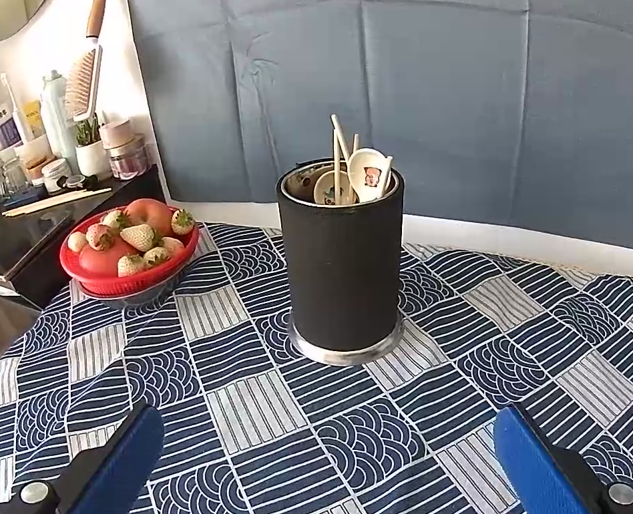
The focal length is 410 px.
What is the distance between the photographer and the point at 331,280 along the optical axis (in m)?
0.34

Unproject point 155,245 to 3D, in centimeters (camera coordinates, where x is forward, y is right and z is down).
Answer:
(46.0, -18.9, -1.5)

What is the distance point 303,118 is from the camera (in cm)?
56.3

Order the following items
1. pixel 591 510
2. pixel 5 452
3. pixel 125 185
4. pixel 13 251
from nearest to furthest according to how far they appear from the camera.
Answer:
pixel 591 510 → pixel 5 452 → pixel 13 251 → pixel 125 185

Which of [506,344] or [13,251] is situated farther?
[13,251]

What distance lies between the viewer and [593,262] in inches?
19.54

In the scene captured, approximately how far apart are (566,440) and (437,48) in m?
0.45

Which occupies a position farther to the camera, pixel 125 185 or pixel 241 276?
pixel 125 185

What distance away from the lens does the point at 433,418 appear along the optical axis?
32.0cm

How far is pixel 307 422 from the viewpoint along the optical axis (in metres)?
0.33

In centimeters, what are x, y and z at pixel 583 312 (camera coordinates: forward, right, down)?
(40.5, 31.1, 5.9)

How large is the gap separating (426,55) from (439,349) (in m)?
0.35

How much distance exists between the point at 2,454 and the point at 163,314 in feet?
0.82

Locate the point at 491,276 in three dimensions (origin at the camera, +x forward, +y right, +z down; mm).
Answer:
(466, 211, 21)

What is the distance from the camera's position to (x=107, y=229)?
423 mm

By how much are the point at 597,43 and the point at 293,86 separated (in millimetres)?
409

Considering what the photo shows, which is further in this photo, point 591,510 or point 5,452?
point 5,452

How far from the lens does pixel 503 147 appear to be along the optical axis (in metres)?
0.49

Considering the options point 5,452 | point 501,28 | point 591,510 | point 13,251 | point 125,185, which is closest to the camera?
point 591,510

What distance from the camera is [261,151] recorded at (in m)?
0.62

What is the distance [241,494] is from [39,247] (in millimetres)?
446

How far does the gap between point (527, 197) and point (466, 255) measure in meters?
0.13

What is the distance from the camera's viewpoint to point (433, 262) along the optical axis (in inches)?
19.81
